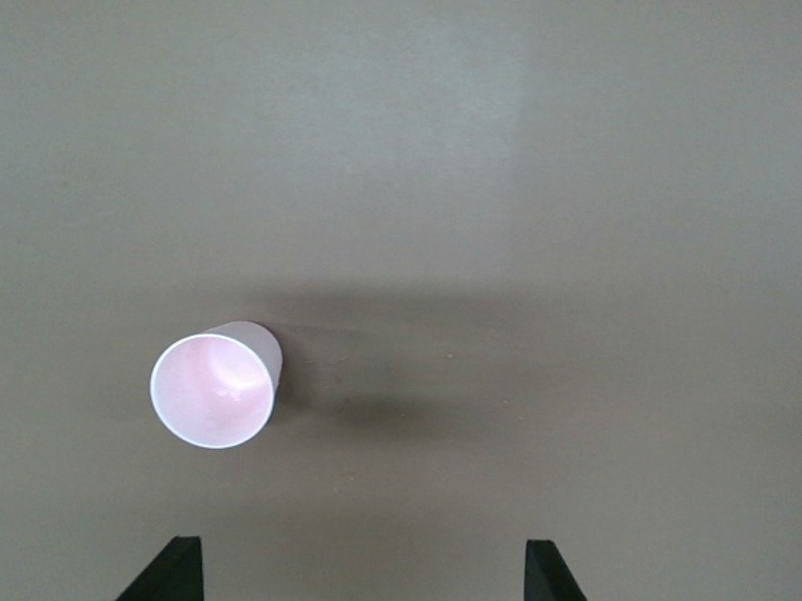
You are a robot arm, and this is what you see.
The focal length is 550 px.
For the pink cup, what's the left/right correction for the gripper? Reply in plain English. Measured sideways from the fingers, the position of the pink cup is 0.129 m left.
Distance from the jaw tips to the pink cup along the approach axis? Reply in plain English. To be level with the pink cup, the gripper must still advance 0.244 m.
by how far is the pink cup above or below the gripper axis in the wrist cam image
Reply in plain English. From the hand camera's perspective, the pink cup is offset from the gripper centerline by 0.011 m up.
